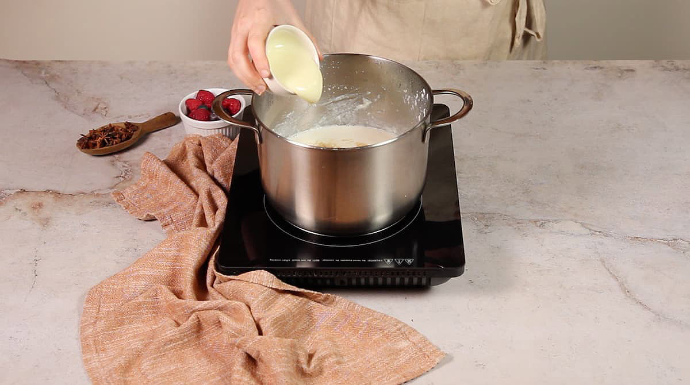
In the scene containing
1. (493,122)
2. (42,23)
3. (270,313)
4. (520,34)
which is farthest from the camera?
(42,23)

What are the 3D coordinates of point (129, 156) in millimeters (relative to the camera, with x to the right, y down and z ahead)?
(-392, -66, 1232)

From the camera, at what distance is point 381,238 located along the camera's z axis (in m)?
0.95

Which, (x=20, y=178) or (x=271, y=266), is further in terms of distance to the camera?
(x=20, y=178)

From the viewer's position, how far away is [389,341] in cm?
87

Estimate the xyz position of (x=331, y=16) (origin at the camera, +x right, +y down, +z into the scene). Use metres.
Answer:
(-0.03, -0.41, 1.56)

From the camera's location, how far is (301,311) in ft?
2.96

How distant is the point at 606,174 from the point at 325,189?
55 centimetres

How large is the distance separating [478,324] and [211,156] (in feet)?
1.75

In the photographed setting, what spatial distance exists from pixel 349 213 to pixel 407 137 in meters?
0.13

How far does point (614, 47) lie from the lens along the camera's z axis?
7.77 ft

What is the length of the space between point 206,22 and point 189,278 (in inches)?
68.2

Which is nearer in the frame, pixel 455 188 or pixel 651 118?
pixel 455 188

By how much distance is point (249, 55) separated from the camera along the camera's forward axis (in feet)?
3.03

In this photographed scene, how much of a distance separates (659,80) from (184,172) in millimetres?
982

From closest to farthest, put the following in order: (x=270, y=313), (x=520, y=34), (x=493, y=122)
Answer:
(x=270, y=313) → (x=493, y=122) → (x=520, y=34)

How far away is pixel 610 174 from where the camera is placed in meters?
1.17

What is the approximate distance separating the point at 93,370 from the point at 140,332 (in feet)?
0.24

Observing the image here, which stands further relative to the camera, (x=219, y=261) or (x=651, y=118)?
(x=651, y=118)

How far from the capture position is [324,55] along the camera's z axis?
1034 millimetres

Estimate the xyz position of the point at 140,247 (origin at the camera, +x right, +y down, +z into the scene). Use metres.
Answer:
(-0.31, 0.08, 1.03)

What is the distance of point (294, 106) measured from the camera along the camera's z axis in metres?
1.13

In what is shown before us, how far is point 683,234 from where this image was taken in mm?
1048
